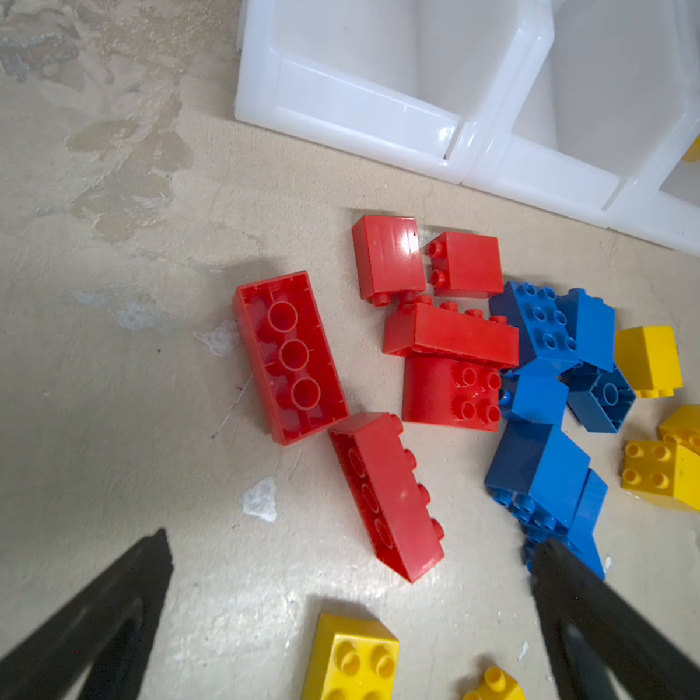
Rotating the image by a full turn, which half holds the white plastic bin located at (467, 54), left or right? Right
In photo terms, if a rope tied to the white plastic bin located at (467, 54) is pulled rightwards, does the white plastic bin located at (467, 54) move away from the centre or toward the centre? Away from the centre
